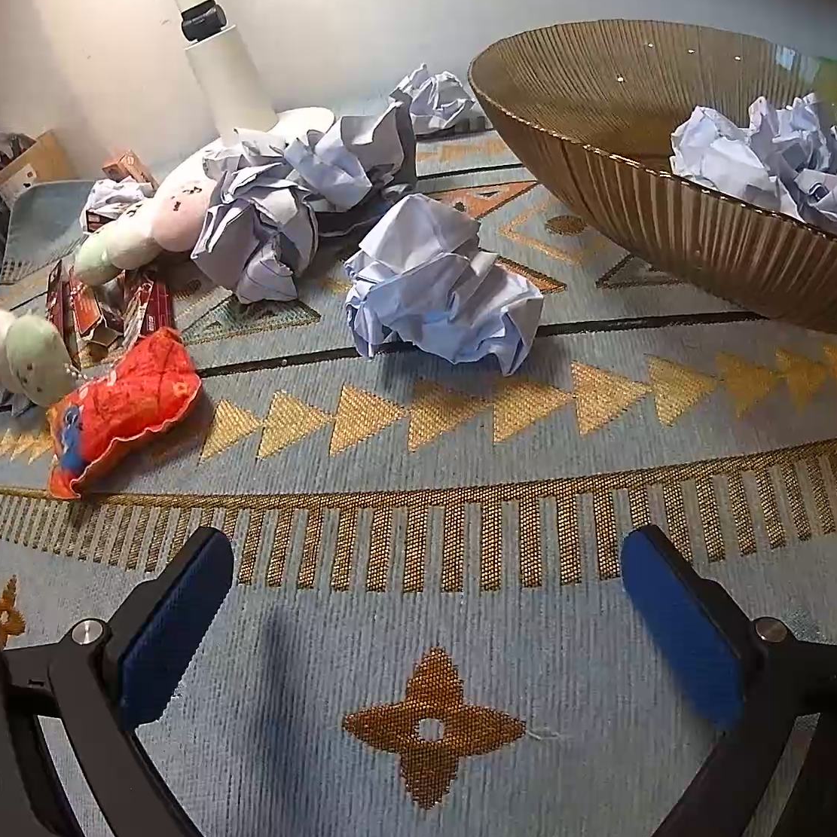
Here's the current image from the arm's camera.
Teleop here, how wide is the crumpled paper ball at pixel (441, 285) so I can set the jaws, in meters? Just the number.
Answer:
0.064
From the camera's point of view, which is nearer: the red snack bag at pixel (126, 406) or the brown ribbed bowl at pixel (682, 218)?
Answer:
brown ribbed bowl
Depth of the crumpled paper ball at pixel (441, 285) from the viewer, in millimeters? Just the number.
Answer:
133
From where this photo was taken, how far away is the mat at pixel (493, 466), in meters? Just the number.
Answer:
0.136
